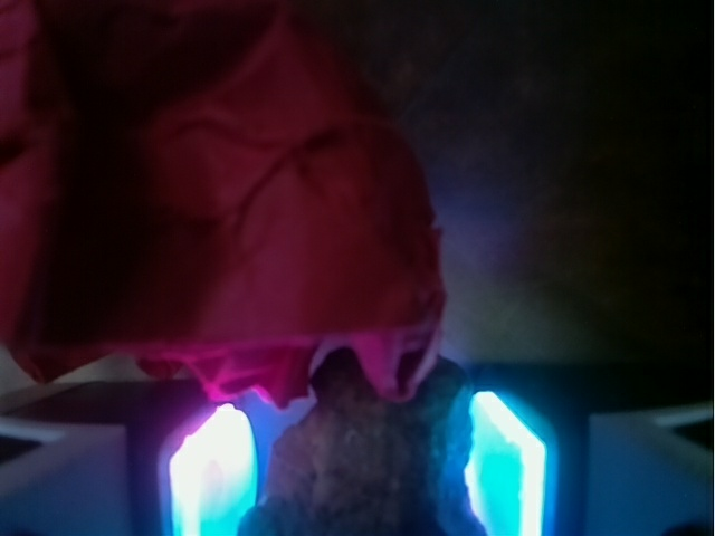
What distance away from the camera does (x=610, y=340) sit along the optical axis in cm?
7.9

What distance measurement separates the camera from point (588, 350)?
7.8 cm

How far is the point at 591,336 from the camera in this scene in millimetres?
78

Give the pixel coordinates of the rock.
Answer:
[374, 463]

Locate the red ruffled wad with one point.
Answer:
[225, 189]

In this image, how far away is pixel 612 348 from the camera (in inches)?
3.10
